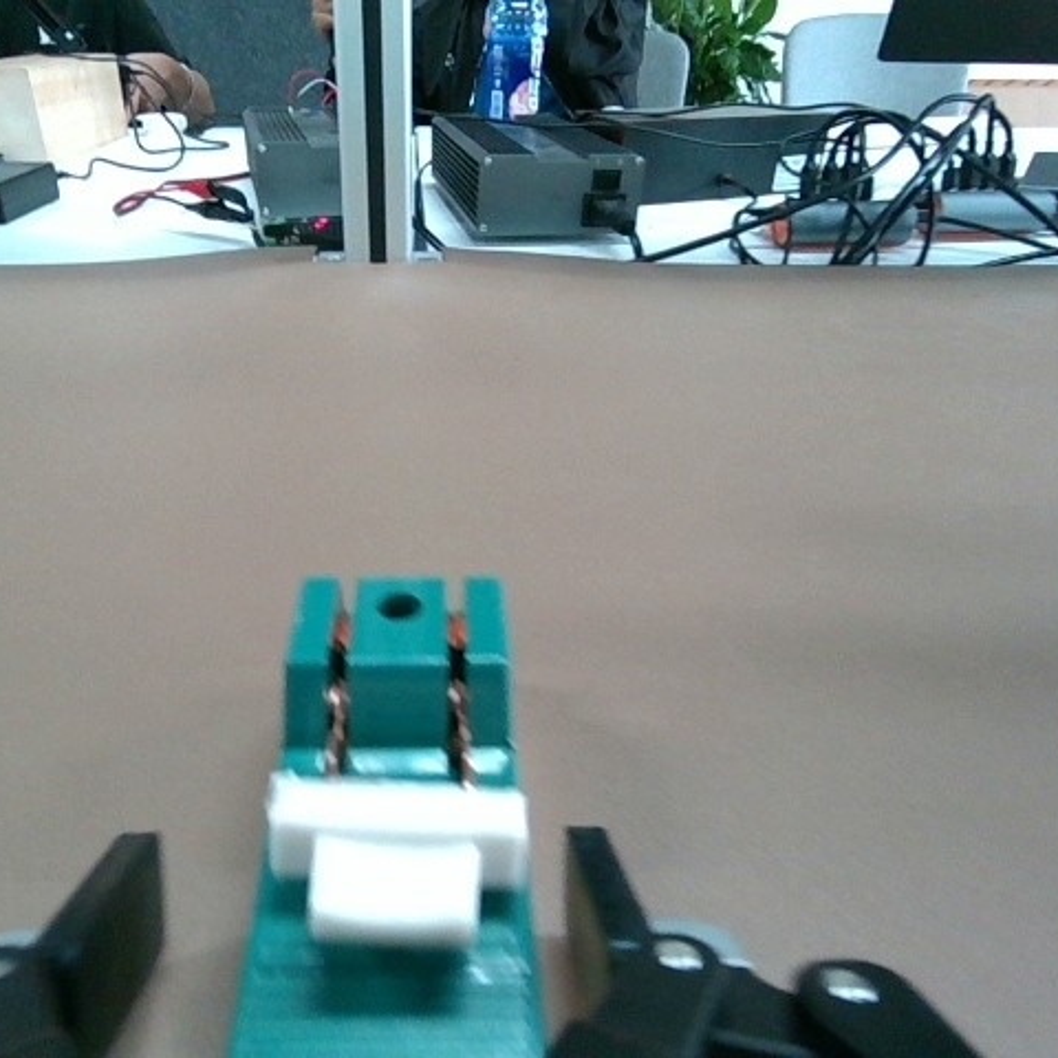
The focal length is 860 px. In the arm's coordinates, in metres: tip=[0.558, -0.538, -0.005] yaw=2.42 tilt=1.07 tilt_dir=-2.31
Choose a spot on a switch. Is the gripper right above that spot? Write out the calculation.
Switch: pixel (395, 673)
Going straight down, the gripper lands at: (365, 861)
Offset right in the picture ≈ 0.006 m
Offset up in the picture ≈ 0.007 m
Picture right, in the arm's axes = (cos(yaw), sin(yaw)) = (cos(2.42), sin(2.42)) = (-0.751, 0.661)
Picture up, in the arm's axes = (-sin(yaw), cos(yaw)) = (-0.661, -0.751)
Move = offset right * picture right + offset up * picture up = 0.006 * (-0.751, 0.661) + 0.007 * (-0.661, -0.751) = (-0.009, -0.001) m
New position = tip + move = (0.558, -0.538) + (-0.009, -0.001) = (0.549, -0.539) m
Length of the move = sqrt((-0.009)^2 + (-0.001)^2) = 0.009 m
Lined up (within 0.02 m)? 0.009 < 0.02, so yes
